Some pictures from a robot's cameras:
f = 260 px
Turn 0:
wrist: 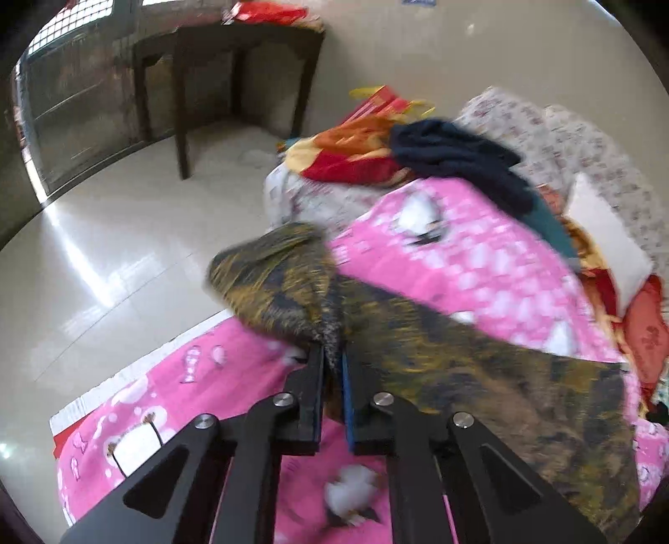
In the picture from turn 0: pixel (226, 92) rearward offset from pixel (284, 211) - 101.3 cm
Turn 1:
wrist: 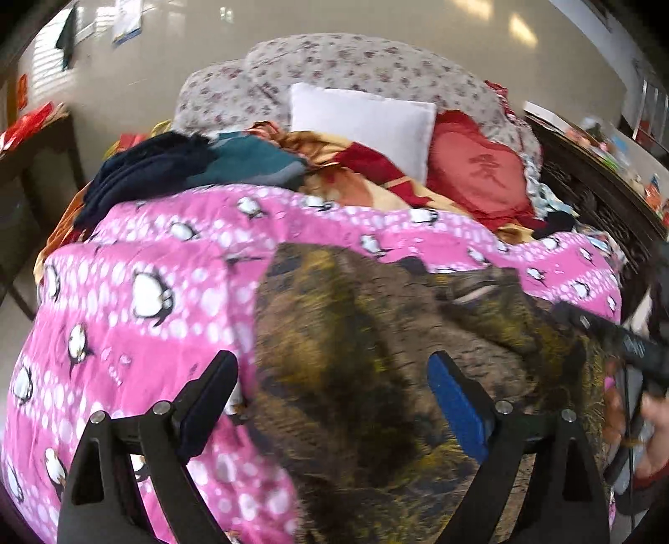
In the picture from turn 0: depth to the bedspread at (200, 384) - 12.6 cm
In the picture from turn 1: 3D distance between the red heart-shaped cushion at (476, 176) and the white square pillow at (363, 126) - 34.2 cm
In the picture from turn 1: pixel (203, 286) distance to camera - 19.0 cm
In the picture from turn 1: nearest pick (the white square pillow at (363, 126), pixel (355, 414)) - pixel (355, 414)
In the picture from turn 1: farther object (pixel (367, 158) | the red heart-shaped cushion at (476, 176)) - the red heart-shaped cushion at (476, 176)
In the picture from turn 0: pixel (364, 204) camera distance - 35.2 cm
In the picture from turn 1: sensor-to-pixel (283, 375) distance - 15.9 cm
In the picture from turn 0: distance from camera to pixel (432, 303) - 19.2 cm
